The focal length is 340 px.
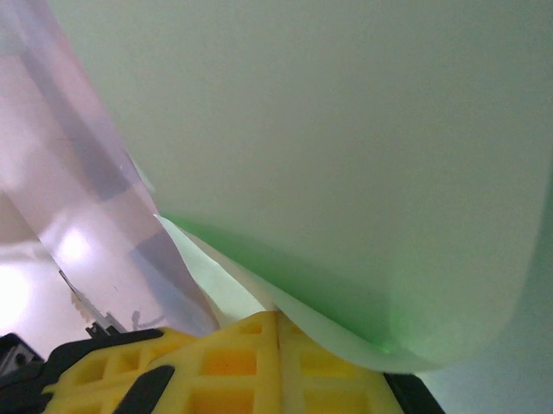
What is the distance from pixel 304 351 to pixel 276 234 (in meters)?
0.028

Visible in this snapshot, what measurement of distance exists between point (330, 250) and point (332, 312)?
0.70 inches

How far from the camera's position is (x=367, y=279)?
73 millimetres

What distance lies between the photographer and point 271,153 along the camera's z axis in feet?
0.248

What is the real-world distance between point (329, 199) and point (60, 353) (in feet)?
0.387

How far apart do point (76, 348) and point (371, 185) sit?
12.4 cm

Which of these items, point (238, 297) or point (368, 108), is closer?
point (368, 108)

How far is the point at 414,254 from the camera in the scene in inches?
2.56

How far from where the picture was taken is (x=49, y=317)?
0.634 meters

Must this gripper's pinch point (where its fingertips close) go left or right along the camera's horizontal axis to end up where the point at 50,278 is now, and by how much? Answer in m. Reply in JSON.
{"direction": "left", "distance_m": 0.415}

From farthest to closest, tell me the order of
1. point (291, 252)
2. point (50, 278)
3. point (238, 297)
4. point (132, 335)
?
point (50, 278)
point (132, 335)
point (238, 297)
point (291, 252)

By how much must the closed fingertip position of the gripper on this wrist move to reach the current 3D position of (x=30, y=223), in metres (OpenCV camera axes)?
(-0.380, -0.008, 0.427)

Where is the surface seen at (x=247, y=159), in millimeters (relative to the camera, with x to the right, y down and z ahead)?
(-6, -11, 81)

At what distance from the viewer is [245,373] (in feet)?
0.238

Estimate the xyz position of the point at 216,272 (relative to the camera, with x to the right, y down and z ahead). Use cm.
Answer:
(-1.9, 2.1, 10.9)

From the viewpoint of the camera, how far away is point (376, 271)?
0.233 feet

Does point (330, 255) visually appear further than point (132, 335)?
No

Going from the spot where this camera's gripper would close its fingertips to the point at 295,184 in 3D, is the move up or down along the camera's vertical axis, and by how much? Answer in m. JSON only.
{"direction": "up", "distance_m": 0.039}

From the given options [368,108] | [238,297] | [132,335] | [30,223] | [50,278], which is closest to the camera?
[368,108]

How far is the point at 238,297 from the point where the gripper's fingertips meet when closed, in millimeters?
18

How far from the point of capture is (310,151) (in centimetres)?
6.9

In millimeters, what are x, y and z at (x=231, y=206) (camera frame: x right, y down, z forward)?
(-12, 0, 91)

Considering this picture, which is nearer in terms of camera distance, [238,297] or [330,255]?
[330,255]

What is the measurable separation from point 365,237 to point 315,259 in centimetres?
1.5

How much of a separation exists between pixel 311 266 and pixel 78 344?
0.102 m

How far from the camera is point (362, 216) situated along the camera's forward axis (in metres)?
0.068

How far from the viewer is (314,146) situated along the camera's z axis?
6.8cm
